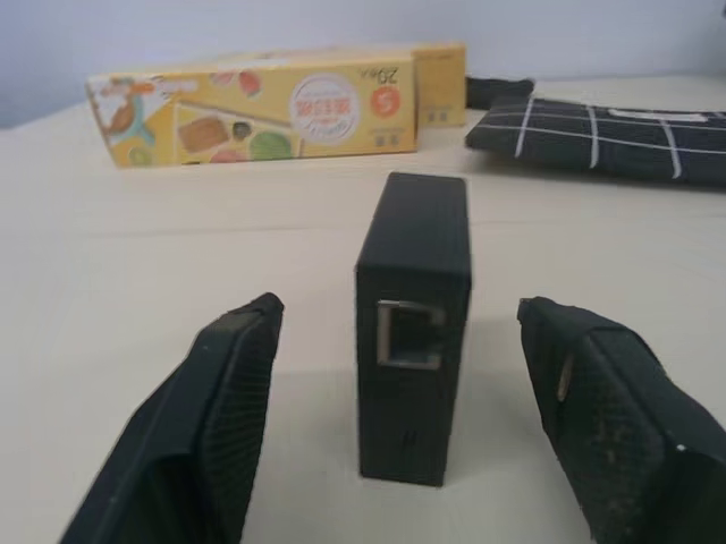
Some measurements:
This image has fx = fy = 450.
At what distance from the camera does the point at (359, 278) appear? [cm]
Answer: 7.7 cm
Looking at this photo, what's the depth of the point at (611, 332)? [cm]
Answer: 7.3 cm
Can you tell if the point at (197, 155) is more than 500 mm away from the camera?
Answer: no
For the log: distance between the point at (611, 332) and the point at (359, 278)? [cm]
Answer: 4.3 cm
